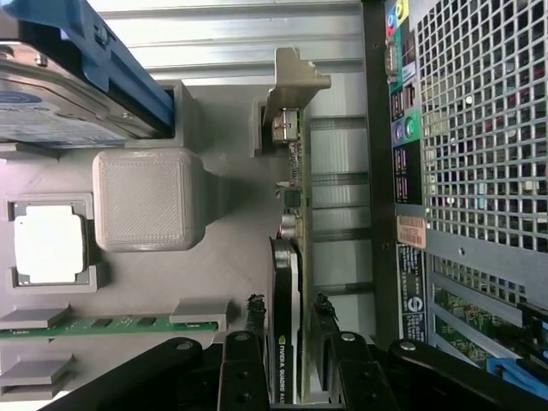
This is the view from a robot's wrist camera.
Between the point at (405, 68) and the point at (63, 43), what's closest to the camera?
the point at (63, 43)
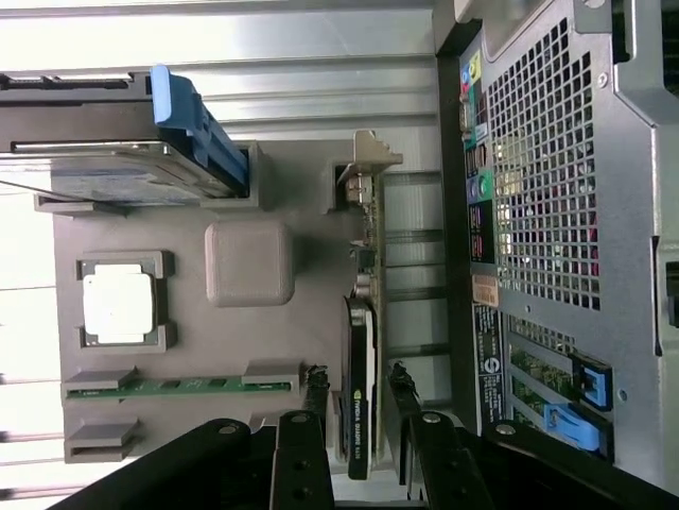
Between the point at (364, 27) and the point at (276, 493), what's closest to the camera?
the point at (276, 493)
